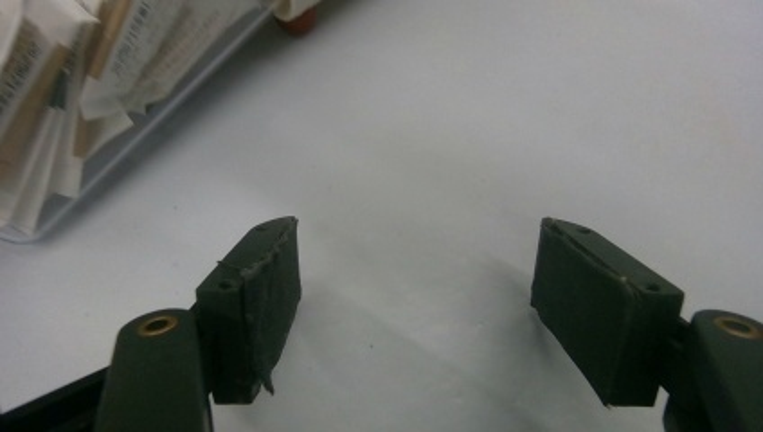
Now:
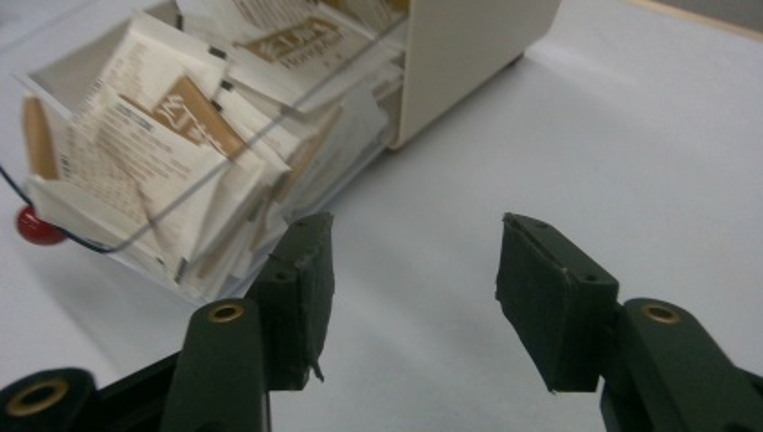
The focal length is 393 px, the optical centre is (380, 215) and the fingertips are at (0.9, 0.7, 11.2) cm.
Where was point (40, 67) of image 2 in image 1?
out of view
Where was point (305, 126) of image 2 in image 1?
out of view
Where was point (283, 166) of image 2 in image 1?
[82, 14]
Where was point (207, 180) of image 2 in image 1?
out of view
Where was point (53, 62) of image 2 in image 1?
out of view
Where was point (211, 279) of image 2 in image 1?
[17, 198]
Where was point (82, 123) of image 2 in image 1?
out of view
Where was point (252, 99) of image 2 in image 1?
out of view
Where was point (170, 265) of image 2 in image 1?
out of view
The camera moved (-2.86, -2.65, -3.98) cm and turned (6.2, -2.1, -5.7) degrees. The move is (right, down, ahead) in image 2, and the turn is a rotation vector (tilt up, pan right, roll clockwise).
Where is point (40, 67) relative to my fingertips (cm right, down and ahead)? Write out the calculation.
Match in image 1: out of view, so can't triangulate
Estimated depth ≈ 15.8 cm
Right of the camera = (x − centre x) × depth / focal length = (40 − 380) × 15.8 / 393 = -13.7 cm
Down from the camera = (y − centre y) × depth / focal length = (67 − 215) × 15.8 / 393 = -6.0 cm
From the fingertips = (right, down, depth) − fingertips = (-13.7, -6.0, 15.8) − (0.9, 0.7, 11.2) = (-14.6, -6.7, 4.6) cm
Would closing now pinch that exact spot? no
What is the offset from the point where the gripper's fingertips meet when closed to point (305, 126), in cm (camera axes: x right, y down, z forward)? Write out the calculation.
Match in image 1: out of view, so can't triangulate
Estimated depth ≈ 14.9 cm
Right of the camera = (x − centre x) × depth / focal length = (305 − 380) × 14.9 / 393 = -2.8 cm
Down from the camera = (y − centre y) × depth / focal length = (126 − 215) × 14.9 / 393 = -3.4 cm
From the fingertips = (right, down, depth) − fingertips = (-2.8, -3.4, 14.9) − (0.9, 0.7, 11.2) = (-3.7, -4.1, 3.7) cm
Would closing now pinch that exact spot? no
